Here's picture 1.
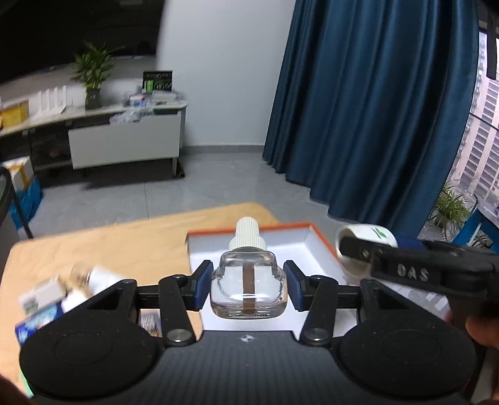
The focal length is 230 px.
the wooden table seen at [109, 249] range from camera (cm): 32.9
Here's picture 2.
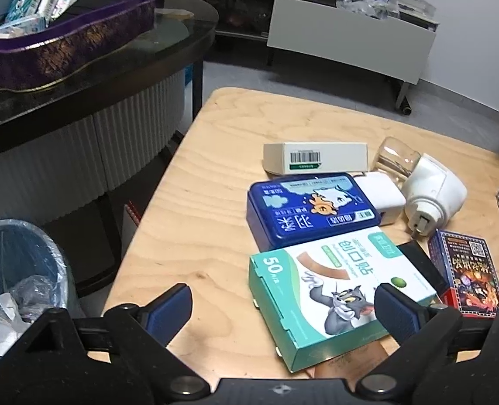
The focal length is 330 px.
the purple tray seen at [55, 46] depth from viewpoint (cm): 24.6
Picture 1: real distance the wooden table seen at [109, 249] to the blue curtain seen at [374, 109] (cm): 113.1
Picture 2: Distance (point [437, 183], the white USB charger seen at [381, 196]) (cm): 5.4
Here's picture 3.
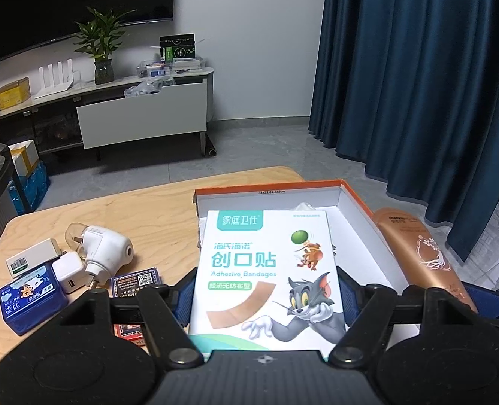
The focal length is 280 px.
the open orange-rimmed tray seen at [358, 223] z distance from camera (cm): 38.0
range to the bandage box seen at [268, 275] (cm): 12.6
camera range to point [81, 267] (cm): 28.4
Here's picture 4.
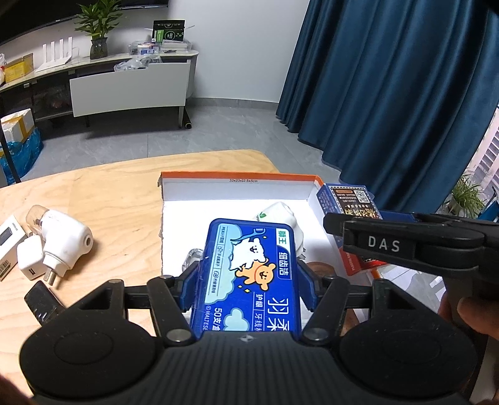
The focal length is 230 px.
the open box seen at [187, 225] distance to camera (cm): 28.7
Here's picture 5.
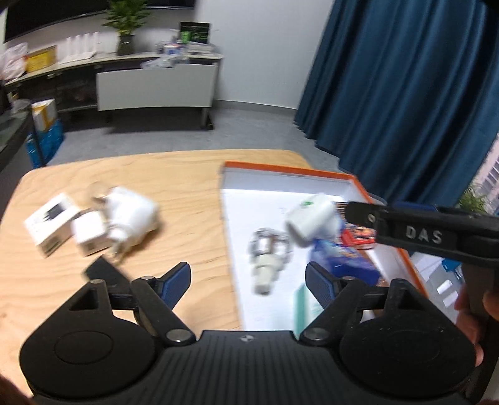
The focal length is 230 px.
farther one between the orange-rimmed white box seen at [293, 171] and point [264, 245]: orange-rimmed white box seen at [293, 171]
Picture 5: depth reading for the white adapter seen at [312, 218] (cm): 27.7
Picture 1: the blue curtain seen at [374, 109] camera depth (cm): 88.5
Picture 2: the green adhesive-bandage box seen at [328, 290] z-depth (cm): 17.2
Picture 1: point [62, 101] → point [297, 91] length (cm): 154.0
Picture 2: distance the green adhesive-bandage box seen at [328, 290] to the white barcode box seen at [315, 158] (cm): 11.4
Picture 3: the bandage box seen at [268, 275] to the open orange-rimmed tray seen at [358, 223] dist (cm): 29.5
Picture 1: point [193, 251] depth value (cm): 33.8
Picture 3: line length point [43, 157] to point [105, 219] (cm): 133.9
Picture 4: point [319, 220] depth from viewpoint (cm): 33.8
